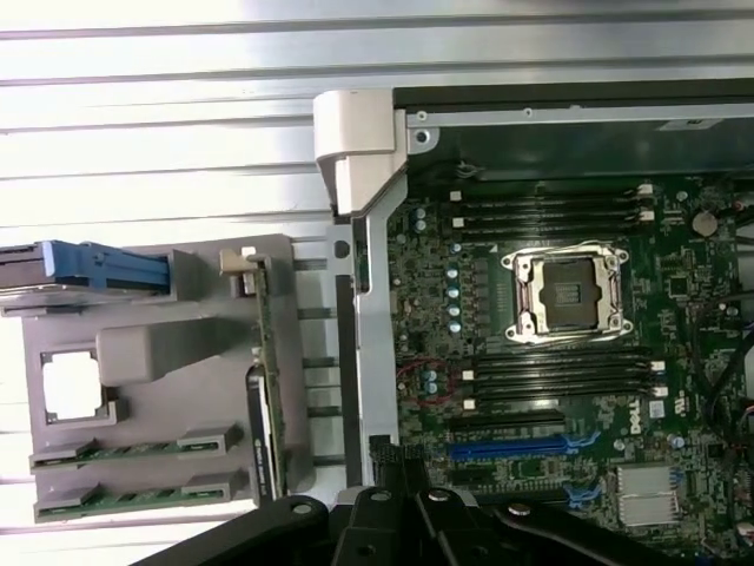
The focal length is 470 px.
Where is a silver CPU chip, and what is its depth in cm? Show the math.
Location: (569, 283)
Endpoints: (516, 296), (619, 289)
Apparent size = √((619 − 516)² + (296 − 289)²) = 103 px
Real size ≈ 8.2 cm
Distance = focal length × real size / apparent size = 470 × 8.2 / 103 = 37.4 cm
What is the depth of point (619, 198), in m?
0.36
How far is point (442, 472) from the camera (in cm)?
35.8
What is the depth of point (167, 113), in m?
0.38
